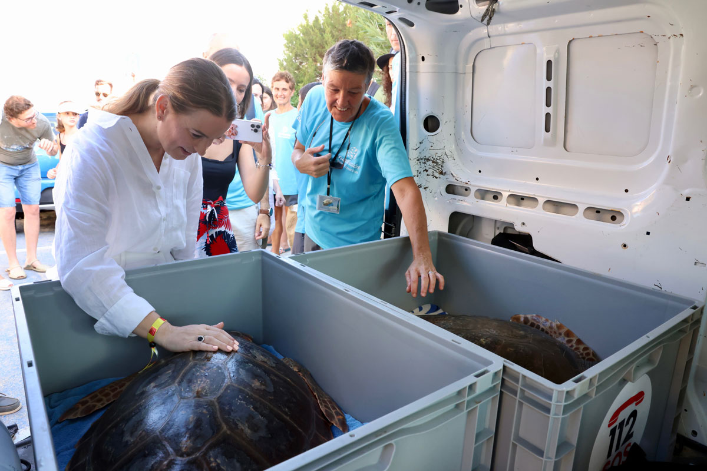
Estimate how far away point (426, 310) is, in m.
2.31
